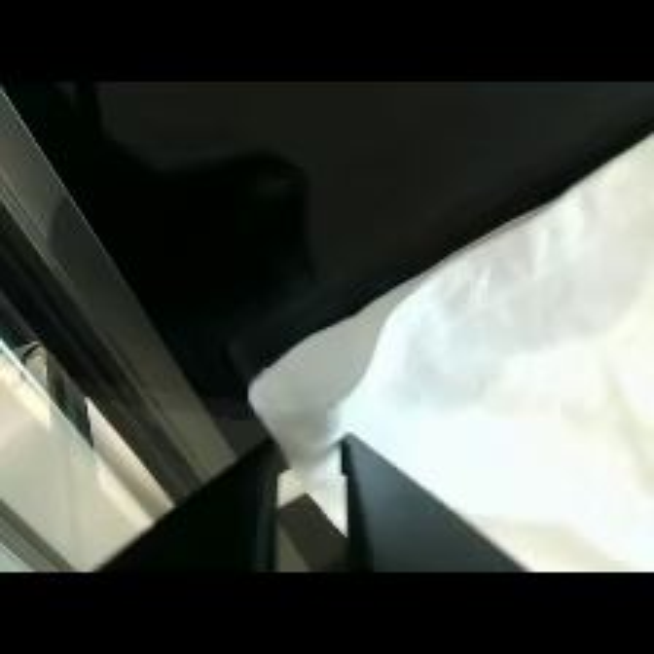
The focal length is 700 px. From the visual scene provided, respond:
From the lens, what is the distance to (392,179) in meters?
0.151

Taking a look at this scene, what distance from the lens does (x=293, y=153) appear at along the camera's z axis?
141 mm

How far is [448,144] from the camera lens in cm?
15.0

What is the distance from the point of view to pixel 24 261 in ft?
0.445

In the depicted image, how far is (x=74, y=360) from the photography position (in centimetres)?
15.0

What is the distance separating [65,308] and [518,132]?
0.341 ft

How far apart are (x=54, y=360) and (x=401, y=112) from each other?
0.292ft

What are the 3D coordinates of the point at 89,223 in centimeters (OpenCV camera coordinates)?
(-4.2, -2.2, 13.6)

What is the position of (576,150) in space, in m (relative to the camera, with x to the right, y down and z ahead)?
(0.062, -0.043, 0.161)

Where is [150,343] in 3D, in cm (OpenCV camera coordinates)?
(-3.4, 0.1, 15.3)

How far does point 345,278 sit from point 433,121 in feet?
0.127

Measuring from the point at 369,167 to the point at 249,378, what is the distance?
0.056 meters

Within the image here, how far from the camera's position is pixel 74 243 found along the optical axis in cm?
13.7

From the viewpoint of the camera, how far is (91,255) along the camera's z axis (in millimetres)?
139

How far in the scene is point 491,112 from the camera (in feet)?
0.490

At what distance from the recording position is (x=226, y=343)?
0.522ft

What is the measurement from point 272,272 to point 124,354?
0.037 metres
